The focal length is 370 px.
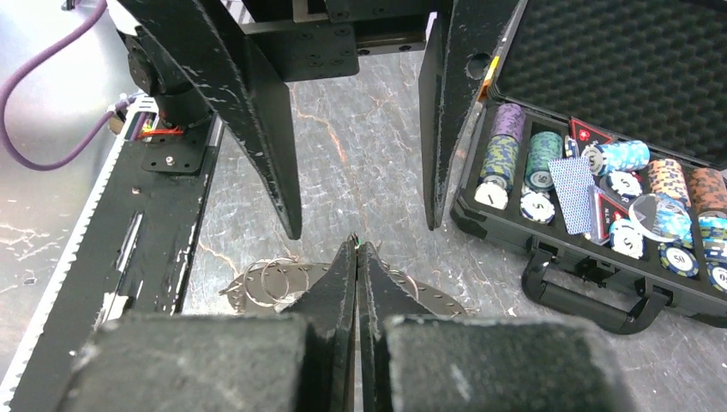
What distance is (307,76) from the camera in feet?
0.591

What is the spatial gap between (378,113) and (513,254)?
0.276 m

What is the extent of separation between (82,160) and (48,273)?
0.153 m

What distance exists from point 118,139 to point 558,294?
567mm

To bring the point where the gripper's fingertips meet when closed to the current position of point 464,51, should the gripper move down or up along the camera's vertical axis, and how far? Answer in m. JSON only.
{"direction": "up", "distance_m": 0.066}

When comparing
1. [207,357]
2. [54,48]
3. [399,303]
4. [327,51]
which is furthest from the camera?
[54,48]

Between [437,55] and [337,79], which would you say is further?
[337,79]

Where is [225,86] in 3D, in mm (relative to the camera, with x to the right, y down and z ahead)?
(-45, -40, 123)

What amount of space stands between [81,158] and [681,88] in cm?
80.0

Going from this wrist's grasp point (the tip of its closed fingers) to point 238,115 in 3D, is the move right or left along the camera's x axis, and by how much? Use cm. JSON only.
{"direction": "left", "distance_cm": 4.3}

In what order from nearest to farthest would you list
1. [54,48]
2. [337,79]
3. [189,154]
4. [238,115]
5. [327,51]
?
[238,115], [327,51], [54,48], [189,154], [337,79]

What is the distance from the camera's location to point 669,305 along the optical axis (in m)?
0.375

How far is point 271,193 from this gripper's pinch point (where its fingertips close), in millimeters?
44

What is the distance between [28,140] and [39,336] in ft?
0.878

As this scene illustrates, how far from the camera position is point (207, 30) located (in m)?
0.105

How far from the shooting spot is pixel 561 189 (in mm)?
420

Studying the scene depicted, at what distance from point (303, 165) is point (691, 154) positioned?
529 mm

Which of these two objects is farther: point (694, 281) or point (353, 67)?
point (694, 281)

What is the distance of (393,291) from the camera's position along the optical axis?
0.304 feet

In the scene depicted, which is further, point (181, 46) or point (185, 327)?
point (181, 46)

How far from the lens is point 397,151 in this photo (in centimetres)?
51.9

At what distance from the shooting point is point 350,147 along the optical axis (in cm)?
51.5

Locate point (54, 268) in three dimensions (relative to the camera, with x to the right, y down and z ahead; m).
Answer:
(-0.318, 0.063, 0.380)

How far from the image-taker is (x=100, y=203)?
42.4 centimetres

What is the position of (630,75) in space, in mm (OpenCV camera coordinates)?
(378, -184, 516)

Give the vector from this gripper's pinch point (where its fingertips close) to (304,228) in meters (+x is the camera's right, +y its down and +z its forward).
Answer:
(-0.065, 0.009, 0.288)

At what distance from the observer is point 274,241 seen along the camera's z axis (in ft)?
1.392
